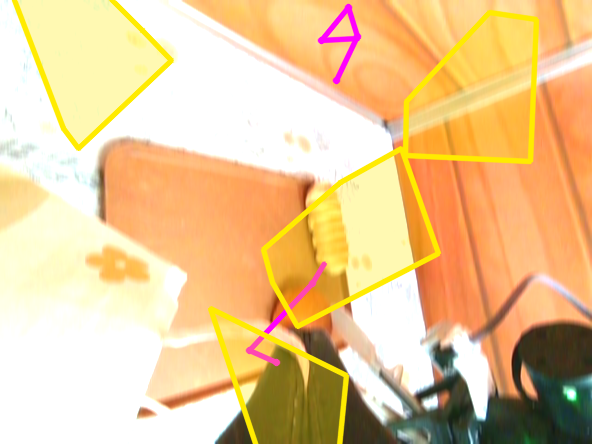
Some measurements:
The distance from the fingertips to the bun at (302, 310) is 389 mm.
